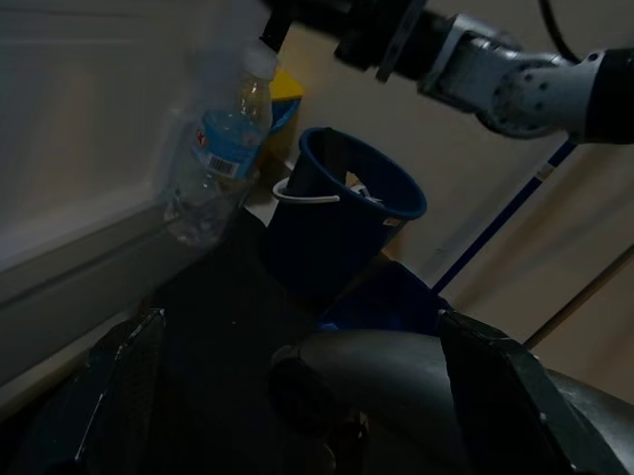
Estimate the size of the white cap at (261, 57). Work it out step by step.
Physical size ~ 2.5 cm
Edges: (255, 75), (266, 44)
Size in pixels = sqrt((266 - 255)**2 + (75 - 44)**2) = 33 px
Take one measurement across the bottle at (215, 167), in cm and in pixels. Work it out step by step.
Physical size ~ 20.3 cm
Edges: (188, 244), (260, 43)
Size in pixels = sqrt((260 - 188)**2 + (244 - 43)**2) = 214 px
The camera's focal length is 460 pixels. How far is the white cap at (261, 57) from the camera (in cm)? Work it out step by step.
Distance = focal length * physical size / size in pixels = 460 * 2.5 / 33 = 34.8 cm
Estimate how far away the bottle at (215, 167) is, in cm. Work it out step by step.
Distance = focal length * physical size / size in pixels = 460 * 20.3 / 214 = 43.6 cm
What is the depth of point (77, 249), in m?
0.386
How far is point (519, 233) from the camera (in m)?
0.922
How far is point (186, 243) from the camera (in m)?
0.479
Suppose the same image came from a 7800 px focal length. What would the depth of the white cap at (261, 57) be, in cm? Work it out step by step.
Distance = focal length * physical size / size in pixels = 7800 * 2.5 / 33 = 590.9 cm
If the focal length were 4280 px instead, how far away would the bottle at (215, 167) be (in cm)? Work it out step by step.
Distance = focal length * physical size / size in pixels = 4280 * 20.3 / 214 = 406.0 cm
